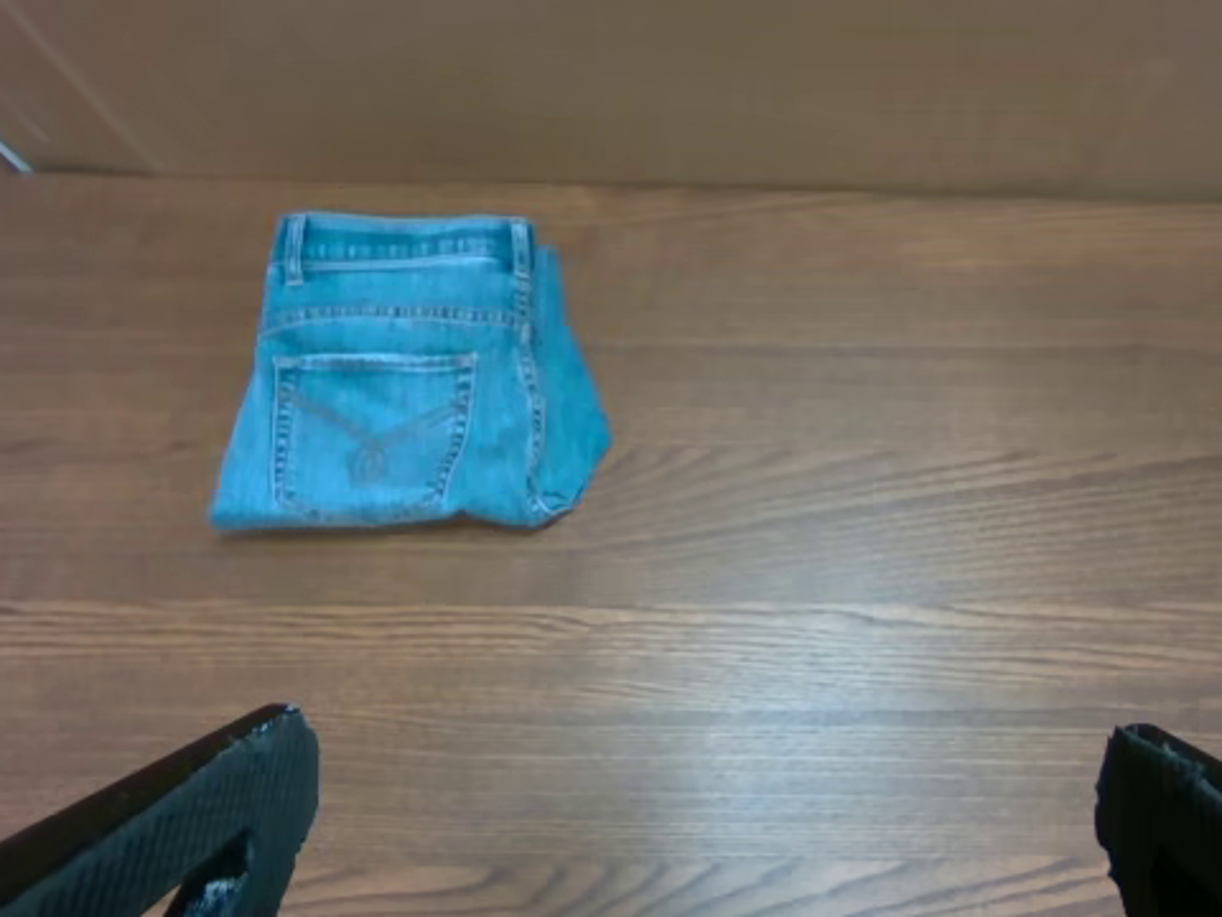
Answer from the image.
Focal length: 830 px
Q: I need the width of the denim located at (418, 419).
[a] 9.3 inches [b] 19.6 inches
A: a
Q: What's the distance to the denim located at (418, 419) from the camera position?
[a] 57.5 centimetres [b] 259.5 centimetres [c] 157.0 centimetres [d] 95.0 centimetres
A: a
